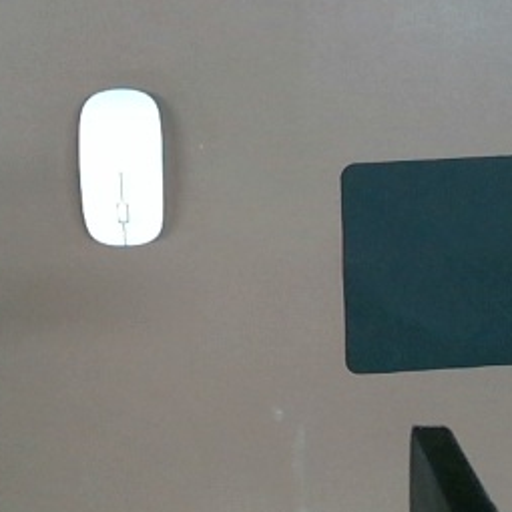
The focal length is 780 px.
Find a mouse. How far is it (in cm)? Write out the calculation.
Position in the image: (121, 139)
Edge pixels: (121, 89), (121, 245)
Apparent span = 245 − 89 = 156 px
Actual span ≈ 11.2 cm
Distance = focal length × actual span / apparent span = 780 × 11.2 / 156 = 56.0 cm
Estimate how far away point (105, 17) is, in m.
0.55
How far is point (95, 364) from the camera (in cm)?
58.4
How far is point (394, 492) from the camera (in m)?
0.61
